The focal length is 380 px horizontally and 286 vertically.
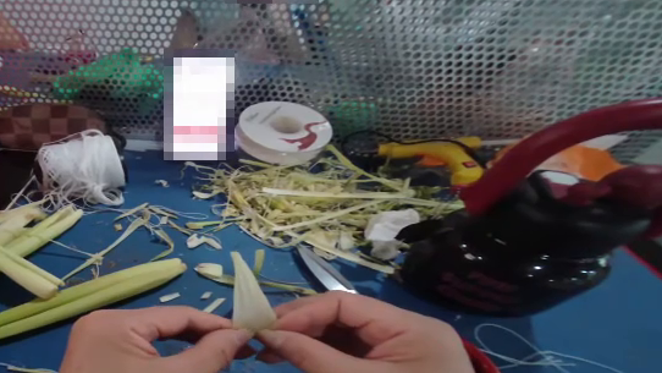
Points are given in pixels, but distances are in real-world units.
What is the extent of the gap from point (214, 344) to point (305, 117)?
1.422 feet

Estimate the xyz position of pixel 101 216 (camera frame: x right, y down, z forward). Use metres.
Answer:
(-0.226, 0.030, 0.358)

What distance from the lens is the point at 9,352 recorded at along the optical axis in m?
0.180

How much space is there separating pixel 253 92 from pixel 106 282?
40.2cm

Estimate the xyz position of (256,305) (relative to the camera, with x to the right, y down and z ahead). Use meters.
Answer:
(-0.033, 0.082, 0.200)

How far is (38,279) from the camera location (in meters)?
0.223

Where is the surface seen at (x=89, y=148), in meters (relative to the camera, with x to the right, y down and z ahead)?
(-0.235, -0.065, 0.361)

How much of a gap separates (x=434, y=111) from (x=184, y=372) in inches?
20.86

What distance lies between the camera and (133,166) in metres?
0.462

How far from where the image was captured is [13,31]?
82.2 cm

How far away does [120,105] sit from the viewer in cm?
52.8

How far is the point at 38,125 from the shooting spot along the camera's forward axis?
16.55 inches

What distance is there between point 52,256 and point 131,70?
1.367 feet

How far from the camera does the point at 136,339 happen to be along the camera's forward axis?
14.4 cm

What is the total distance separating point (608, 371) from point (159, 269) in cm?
35.0

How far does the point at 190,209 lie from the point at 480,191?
24.8cm

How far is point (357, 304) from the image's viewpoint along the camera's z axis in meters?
0.204

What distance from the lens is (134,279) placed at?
0.882 ft
